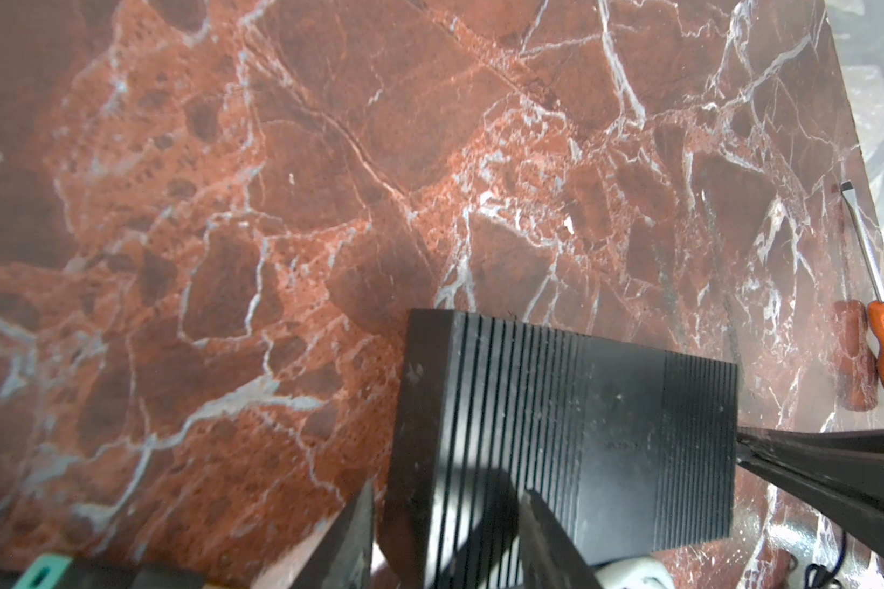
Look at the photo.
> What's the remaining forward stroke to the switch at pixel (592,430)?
Still 19 millimetres.
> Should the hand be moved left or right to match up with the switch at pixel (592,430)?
Pretty sure it's right.
